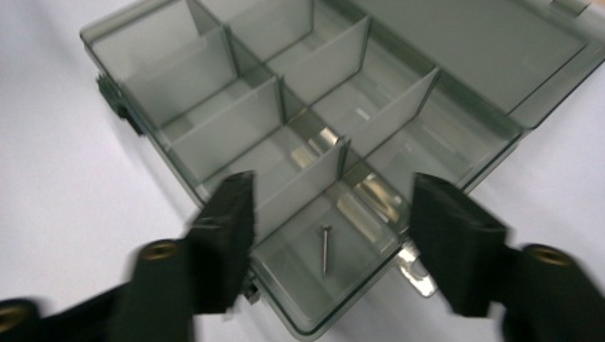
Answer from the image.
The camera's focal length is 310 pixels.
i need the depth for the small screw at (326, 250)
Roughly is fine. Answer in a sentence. The camera is 16 centimeters from the small screw at (326, 250).
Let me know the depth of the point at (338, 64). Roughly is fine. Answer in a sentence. I'd estimate 18 centimeters.
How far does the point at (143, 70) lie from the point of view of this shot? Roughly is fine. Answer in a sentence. It's about 16 centimeters away.
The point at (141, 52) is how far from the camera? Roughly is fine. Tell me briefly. Roughly 19 centimeters from the viewpoint.
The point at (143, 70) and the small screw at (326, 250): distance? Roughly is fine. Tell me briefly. Around 13 centimeters, point to point.
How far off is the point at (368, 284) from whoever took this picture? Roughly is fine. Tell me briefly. About 11 centimeters.
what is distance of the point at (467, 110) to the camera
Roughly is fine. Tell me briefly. 15 centimeters.
